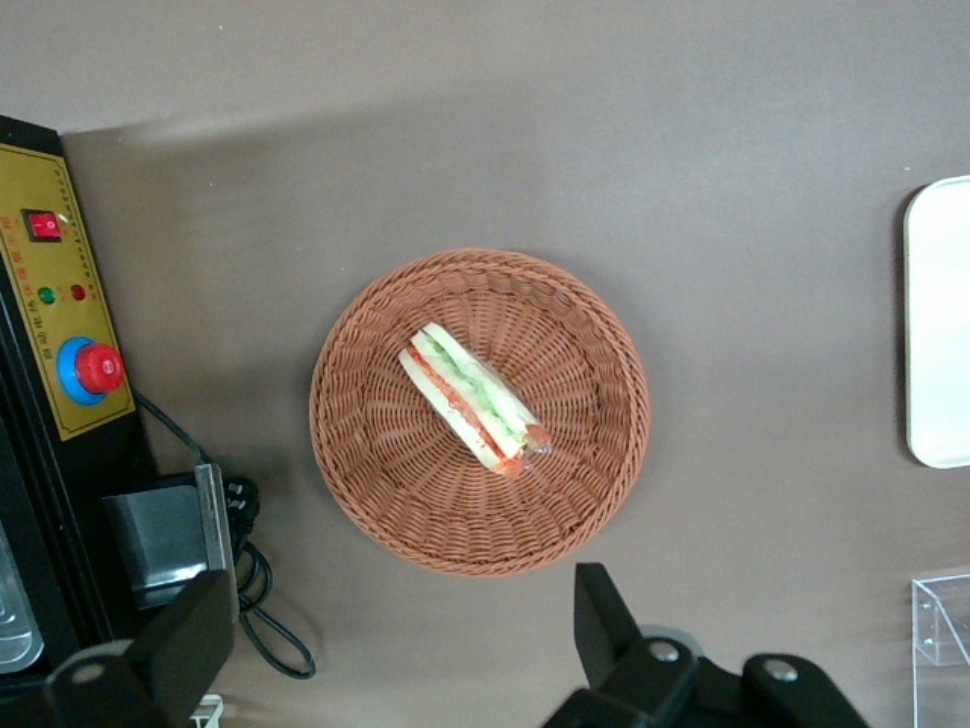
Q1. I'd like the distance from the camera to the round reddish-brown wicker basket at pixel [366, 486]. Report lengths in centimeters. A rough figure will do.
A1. 54 centimeters or so.

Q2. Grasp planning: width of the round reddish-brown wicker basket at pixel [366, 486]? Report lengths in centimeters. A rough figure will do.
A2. About 29 centimeters.

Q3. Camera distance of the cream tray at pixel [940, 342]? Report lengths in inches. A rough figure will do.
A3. 21 inches from the camera.

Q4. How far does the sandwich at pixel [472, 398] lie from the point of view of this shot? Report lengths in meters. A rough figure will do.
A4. Around 0.46 meters.

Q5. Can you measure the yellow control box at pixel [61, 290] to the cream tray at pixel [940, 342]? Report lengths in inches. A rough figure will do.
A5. ~30 inches

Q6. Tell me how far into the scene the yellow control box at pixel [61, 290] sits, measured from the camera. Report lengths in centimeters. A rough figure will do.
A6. About 48 centimeters.

